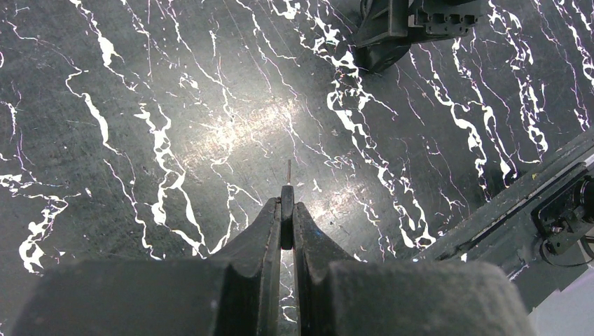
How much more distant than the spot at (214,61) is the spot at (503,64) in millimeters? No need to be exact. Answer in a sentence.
The spot at (503,64) is farther from the camera than the spot at (214,61) by 105 mm.
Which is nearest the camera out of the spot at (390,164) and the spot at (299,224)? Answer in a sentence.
In this photo, of the spot at (390,164) and the spot at (299,224), the one closer to the camera is the spot at (299,224).
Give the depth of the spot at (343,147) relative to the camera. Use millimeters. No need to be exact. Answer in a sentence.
Along the camera's viewing axis, the spot at (343,147) is 341 mm out.
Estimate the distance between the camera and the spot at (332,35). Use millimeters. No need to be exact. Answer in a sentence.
The spot at (332,35) is at a depth of 347 mm.
